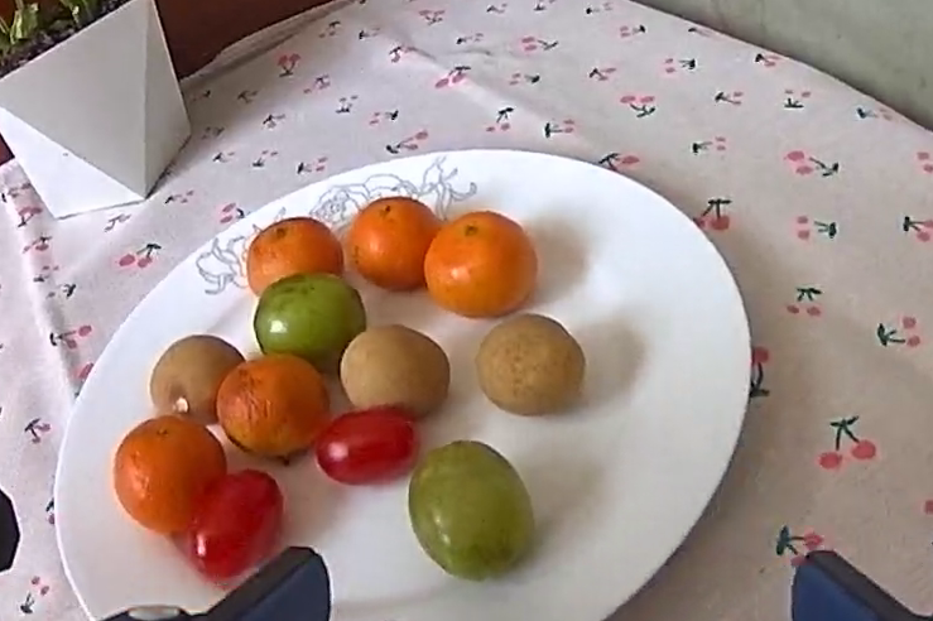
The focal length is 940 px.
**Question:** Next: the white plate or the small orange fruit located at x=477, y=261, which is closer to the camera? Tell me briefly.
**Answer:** The white plate.

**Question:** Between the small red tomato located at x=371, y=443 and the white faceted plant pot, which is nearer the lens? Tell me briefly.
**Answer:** The small red tomato.

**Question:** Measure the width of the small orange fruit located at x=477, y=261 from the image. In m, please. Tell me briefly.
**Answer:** roughly 0.032 m

